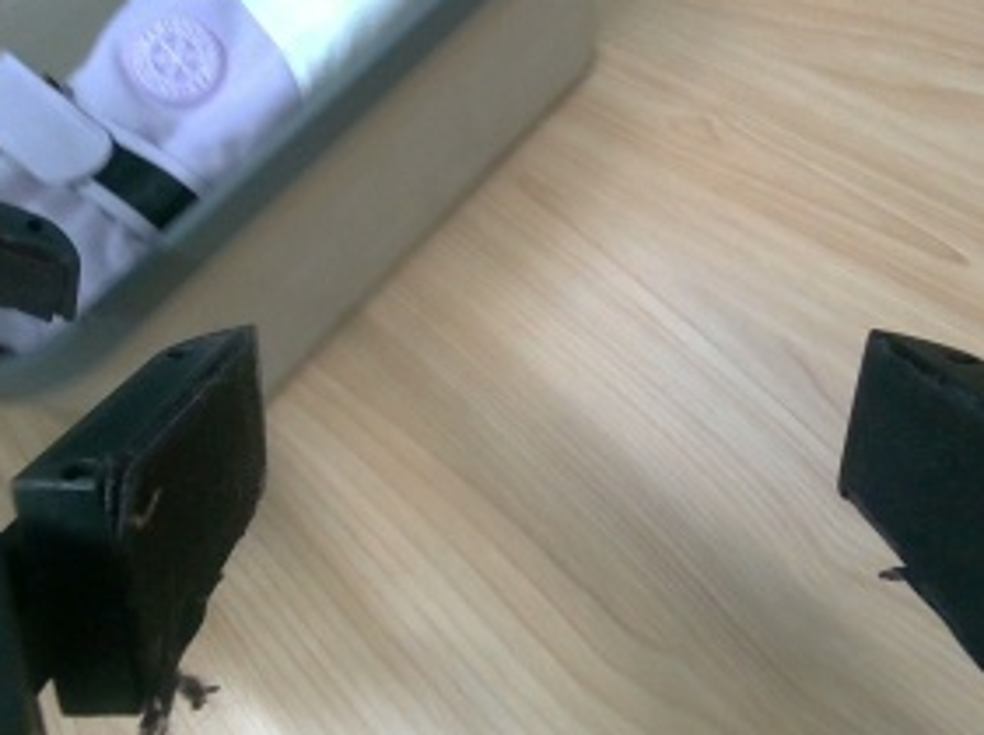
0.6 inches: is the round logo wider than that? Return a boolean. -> True
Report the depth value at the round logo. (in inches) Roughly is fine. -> Roughly 10 inches
